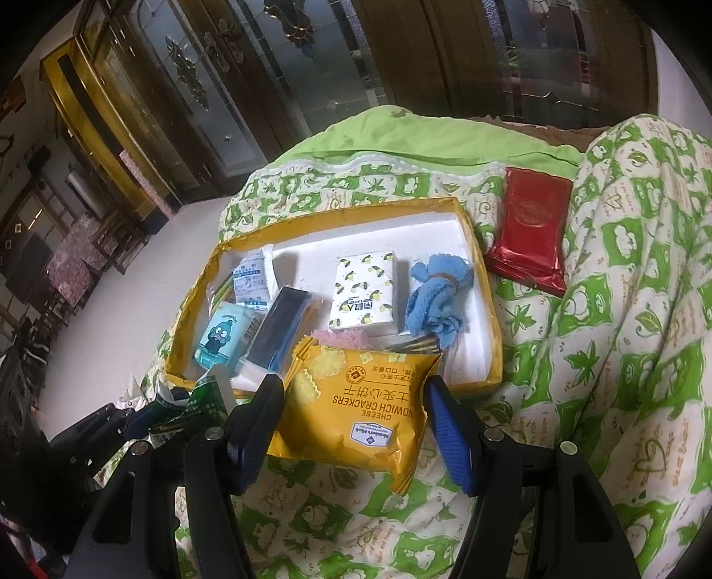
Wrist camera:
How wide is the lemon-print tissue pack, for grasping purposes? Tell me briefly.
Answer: Approximately 5.3 centimetres.
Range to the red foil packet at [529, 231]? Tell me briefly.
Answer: Close to 20.0 centimetres.
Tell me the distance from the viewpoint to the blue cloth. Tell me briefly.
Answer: Close to 18.6 centimetres.
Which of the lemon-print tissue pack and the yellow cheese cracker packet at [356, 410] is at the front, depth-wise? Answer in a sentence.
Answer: That would be the yellow cheese cracker packet.
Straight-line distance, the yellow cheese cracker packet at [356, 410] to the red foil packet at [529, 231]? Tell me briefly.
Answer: Roughly 21.5 centimetres.
